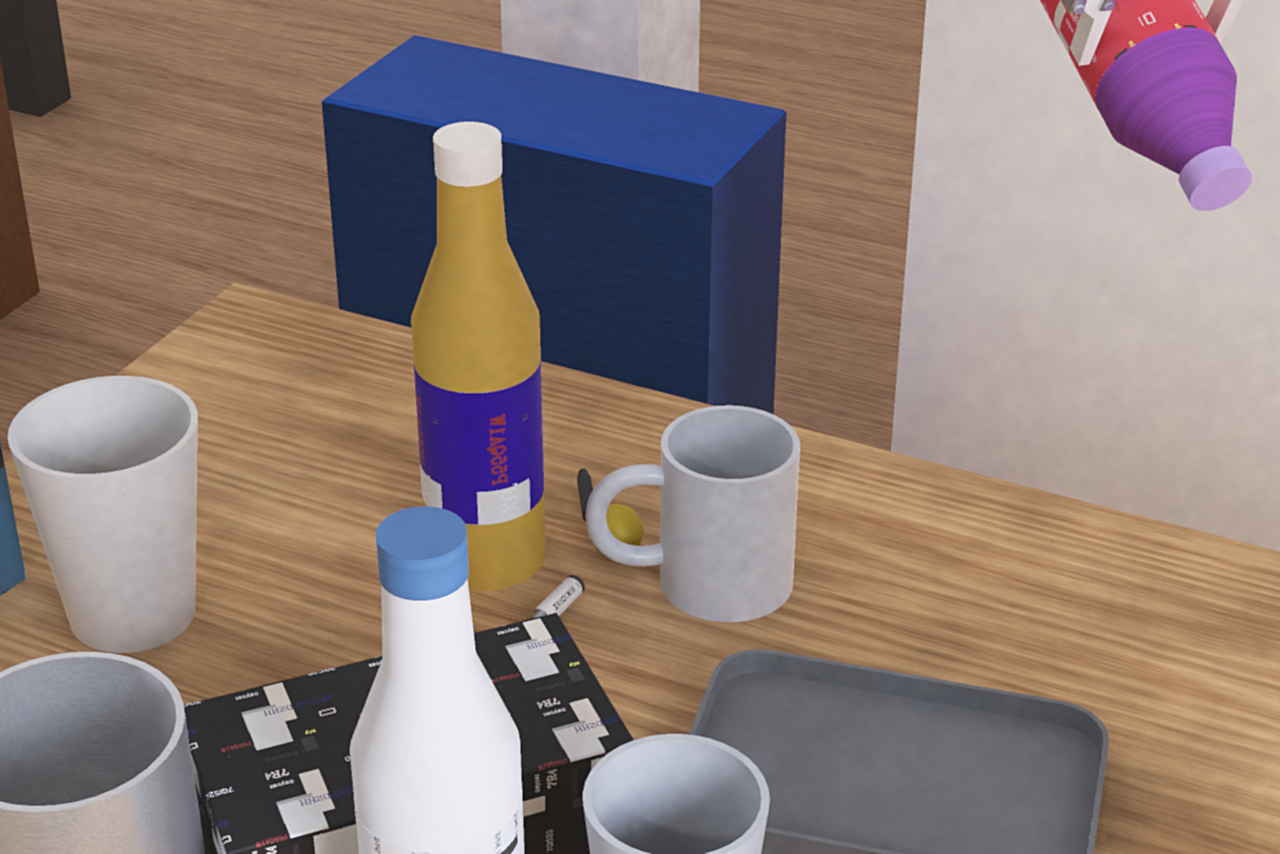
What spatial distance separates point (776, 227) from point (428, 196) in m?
0.385

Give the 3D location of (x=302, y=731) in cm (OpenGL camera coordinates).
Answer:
(-13.8, -12.4, -89.5)

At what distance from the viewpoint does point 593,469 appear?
1165 millimetres

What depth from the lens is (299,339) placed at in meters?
1.276

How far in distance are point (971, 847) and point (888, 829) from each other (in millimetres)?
36

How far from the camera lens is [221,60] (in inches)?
154.06

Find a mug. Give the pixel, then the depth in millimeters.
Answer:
[715, 520], 1024 millimeters

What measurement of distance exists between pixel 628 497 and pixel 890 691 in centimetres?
20.1

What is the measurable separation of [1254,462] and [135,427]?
160.3 cm

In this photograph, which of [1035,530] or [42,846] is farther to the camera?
[1035,530]

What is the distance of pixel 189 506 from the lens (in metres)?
1.013

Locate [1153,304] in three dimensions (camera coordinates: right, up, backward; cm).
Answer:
(54.4, 13.0, -232.5)

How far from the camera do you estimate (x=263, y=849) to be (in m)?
0.843

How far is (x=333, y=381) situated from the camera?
4.060ft

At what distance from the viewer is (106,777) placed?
89.3 cm

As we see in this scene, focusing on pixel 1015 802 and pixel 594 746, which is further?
pixel 1015 802

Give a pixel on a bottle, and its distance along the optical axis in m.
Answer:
(433, 708), 0.744 m

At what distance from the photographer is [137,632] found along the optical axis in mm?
1029
